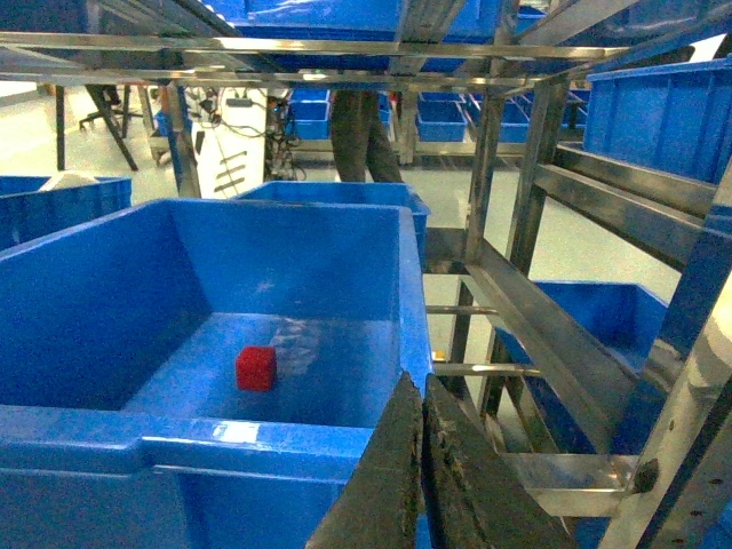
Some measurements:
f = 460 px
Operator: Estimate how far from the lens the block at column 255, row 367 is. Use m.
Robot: 0.489m
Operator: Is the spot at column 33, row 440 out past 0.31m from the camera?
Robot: no
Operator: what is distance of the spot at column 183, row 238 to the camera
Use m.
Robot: 0.648m
